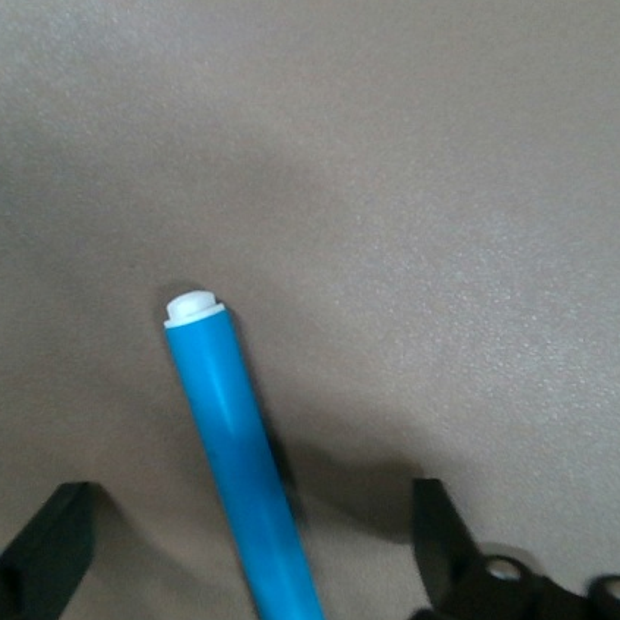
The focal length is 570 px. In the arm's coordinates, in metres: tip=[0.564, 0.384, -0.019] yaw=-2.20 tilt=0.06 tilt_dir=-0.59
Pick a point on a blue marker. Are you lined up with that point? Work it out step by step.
Blue marker: at (200, 327)
Where the gripper would land: (252, 493)
Error right in the picture ≈ -0.008 m
Error up in the picture ≈ 0.052 m
Picture right, in the arm's axes = (cos(yaw), sin(yaw)) = (cos(-2.20), sin(-2.20)) = (-0.589, -0.808)
Picture up, in the arm's axes = (-sin(yaw), cos(yaw)) = (0.808, -0.589)
Move = error right × picture right + error up × picture up = -0.008 × (-0.589, -0.808) + 0.052 × (0.808, -0.589) = (0.047, -0.024) m
Target = tip + move = (0.564, 0.384) + (0.047, -0.024) = (0.611, 0.360) m
Length of the move = √(0.047² + (-0.024)²) = 0.053 m
Lined up (within 0.02 m)? 0.053 ≥ 0.02, so no
